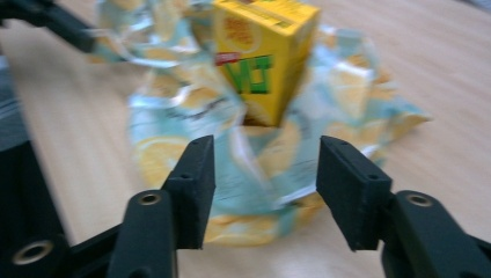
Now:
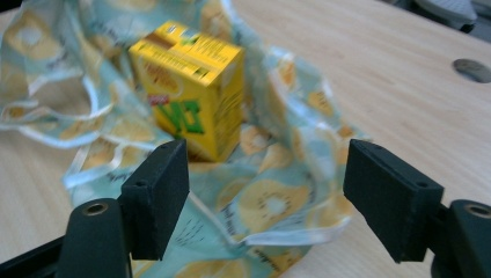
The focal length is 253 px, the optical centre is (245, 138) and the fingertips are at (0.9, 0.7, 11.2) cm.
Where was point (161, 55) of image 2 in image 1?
[243, 8]
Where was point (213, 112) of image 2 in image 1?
[283, 70]
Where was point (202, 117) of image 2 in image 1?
[271, 75]
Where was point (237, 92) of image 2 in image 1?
[303, 56]
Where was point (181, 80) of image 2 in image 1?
[260, 32]
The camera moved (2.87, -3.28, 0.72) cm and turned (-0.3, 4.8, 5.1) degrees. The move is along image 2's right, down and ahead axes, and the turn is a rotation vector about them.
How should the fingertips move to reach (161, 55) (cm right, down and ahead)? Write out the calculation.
In image 1: (243, 8)
Lens distortion: small
Corrected for the turn = (243, 8) rotated by (0.3, -4.8, -5.1) degrees = (210, 7)
Disparity in x = 210 − 161 = 49 px
Pixels from centre = 210 − 245 = -35 px
Depth = (focal length × move right − pixels from centre × move ahead) ÷ disparity = (253 × 2.87 − (-35) × 0.72) ÷ 49 = (726.11 − (-25.2)) ÷ 49 = 751.31 ÷ 49 = 15.3 cm
Right of the camera = (x − centre x) × depth ÷ focal length = (161 − 245) × 15.3 ÷ 253 = -5.1 cm
Down from the camera = (y − centre y) × depth ÷ focal length = (55 − 138) × 15.3 ÷ 253 = -5.0 cm
Offset = (right, down, depth) − fingertips = (-5.1, -5.0, 15.3) − (0.9, 0.7, 11.2) = (-6.0, -5.7, 4.1) cm
Is that point where the fingertips would close? no
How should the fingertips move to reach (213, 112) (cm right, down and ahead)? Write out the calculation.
In image 1: (283, 70)
Lens distortion: small
Corrected for the turn = (283, 70) rotated by (0.3, -4.8, -5.1) degrees = (255, 67)
Disparity in y = 67 − 112 = -45 px
Pixels from centre = 67 − 138 = -71 px
Depth = (focal length × move down − pixels from centre × move ahead) ÷ disparity = (253 × (-3.28) − (-71) × 0.72) ÷ (-45) = (-829.84 − (-51.12)) ÷ (-45) = -778.72 ÷ (-45) = 17.3 cm
Right of the camera = (x − centre x) × depth ÷ focal length = (213 − 245) × 17.3 ÷ 253 = -2.2 cm
Down from the camera = (y − centre y) × depth ÷ focal length = (112 − 138) × 17.3 ÷ 253 = -1.8 cm
Offset = (right, down, depth) − fingertips = (-2.2, -1.8, 17.3) − (0.9, 0.7, 11.2) = (-3.1, -2.5, 6.1) cm
Is that point where the fingertips would close? no
